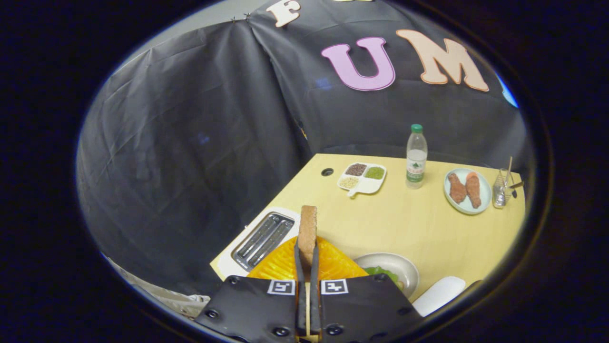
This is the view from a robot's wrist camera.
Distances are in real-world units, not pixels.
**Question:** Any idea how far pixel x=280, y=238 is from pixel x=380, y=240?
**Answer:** 259 mm

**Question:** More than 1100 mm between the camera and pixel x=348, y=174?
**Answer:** no

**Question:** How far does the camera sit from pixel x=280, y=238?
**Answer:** 254 mm

